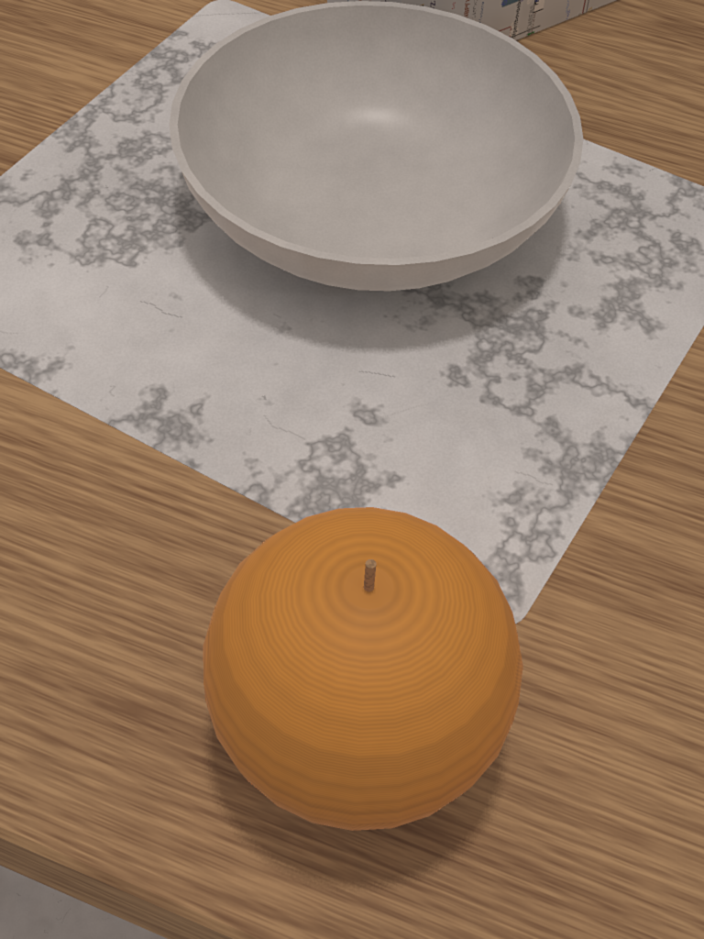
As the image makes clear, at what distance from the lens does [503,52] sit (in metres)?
0.506

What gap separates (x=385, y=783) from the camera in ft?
1.007

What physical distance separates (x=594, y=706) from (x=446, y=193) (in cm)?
21.8

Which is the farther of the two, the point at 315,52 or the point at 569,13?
the point at 569,13

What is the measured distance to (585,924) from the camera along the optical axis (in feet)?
1.116

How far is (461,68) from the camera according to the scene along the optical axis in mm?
518

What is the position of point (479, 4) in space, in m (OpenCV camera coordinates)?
(0.053, -0.193, 0.543)

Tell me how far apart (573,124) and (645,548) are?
0.162 m

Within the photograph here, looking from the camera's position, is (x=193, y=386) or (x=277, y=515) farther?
(x=193, y=386)

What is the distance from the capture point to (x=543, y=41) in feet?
1.884

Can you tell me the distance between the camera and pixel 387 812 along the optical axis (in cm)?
31.6

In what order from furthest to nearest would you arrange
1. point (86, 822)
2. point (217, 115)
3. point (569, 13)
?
point (569, 13), point (217, 115), point (86, 822)

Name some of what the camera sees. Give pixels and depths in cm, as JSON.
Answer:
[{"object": "bowl", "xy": [375, 143], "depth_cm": 52.1}]

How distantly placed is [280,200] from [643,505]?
7.21 inches

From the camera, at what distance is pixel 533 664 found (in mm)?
386

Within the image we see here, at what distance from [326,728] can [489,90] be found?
0.994ft

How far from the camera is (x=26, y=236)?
0.488 meters

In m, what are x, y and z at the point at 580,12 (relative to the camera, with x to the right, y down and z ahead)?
(0.102, -0.204, 0.585)
